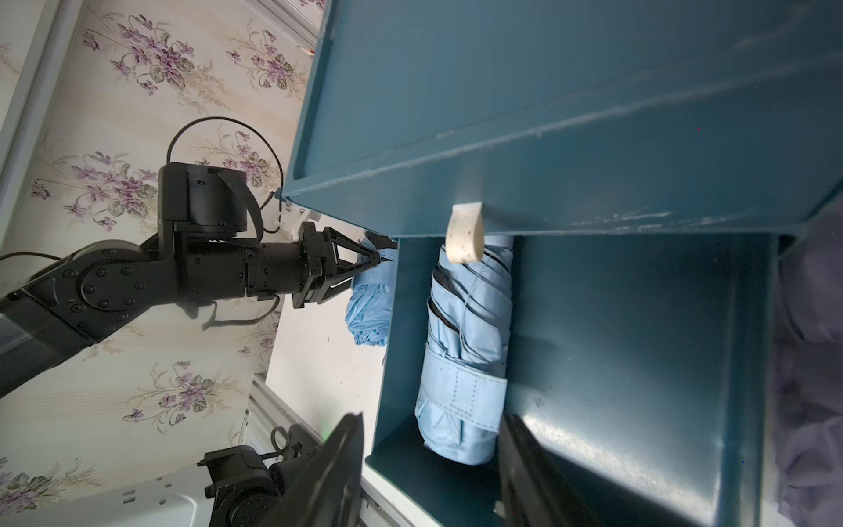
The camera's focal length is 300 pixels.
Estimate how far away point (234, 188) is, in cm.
28.8
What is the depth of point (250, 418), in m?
0.613
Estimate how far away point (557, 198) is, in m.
0.093
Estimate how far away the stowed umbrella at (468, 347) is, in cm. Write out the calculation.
Real size: about 5.4 cm
Edge pixels: (425, 343), (507, 352)
Size in pixels = sqrt((507 - 425)^2 + (352 - 343)^2) = 82 px
Depth = focal length * real size / size in pixels = 300 * 5.4 / 82 = 19.8 cm
